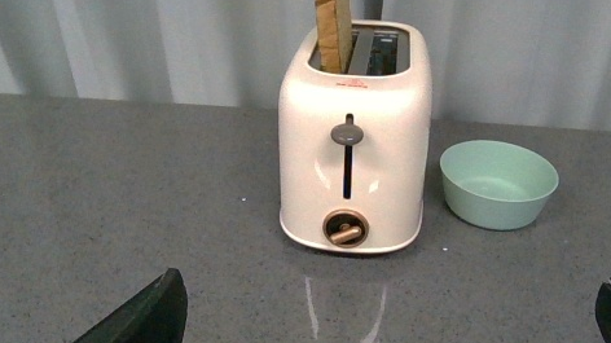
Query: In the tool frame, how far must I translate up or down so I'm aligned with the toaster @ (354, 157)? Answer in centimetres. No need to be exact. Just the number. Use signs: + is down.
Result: 12
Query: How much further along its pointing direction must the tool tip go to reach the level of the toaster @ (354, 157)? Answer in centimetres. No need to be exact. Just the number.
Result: 29
